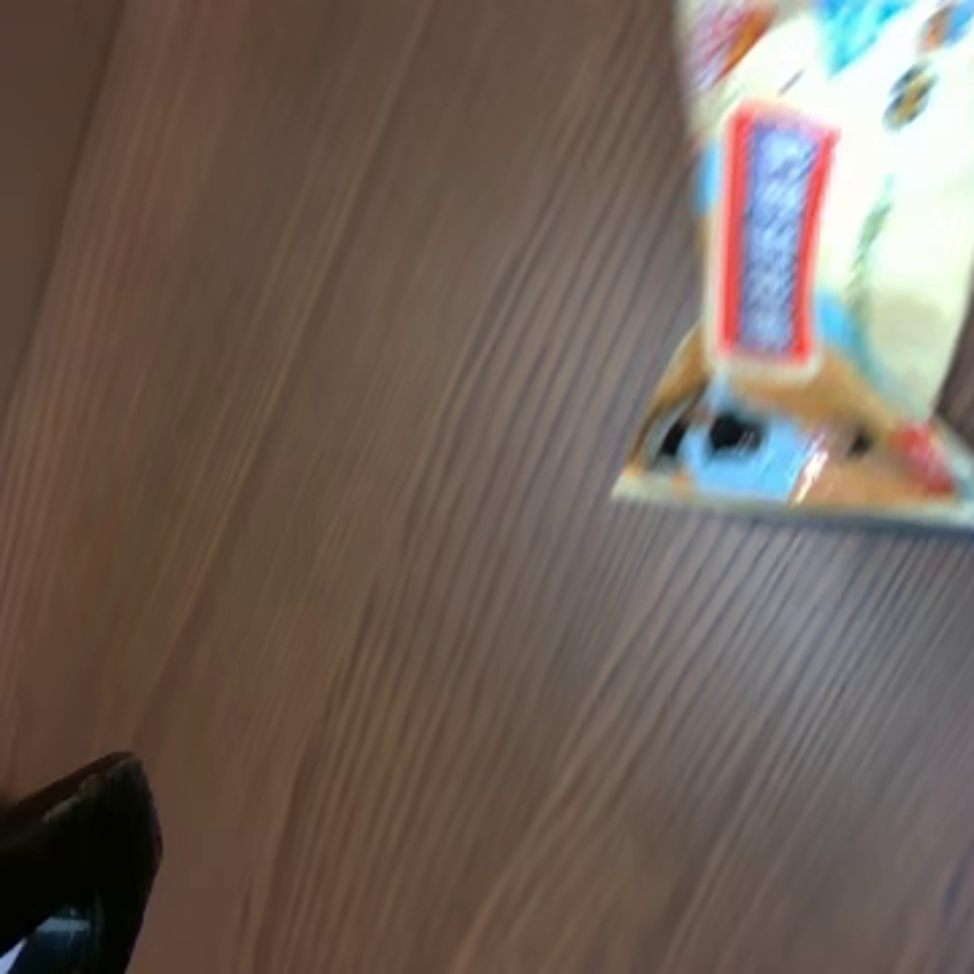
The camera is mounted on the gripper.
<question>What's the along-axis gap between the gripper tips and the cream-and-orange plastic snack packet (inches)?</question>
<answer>Approximately 11.5 in.</answer>
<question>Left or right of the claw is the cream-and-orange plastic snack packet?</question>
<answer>Right.</answer>
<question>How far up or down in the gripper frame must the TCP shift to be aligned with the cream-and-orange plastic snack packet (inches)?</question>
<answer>Should be 2.7 in up.</answer>
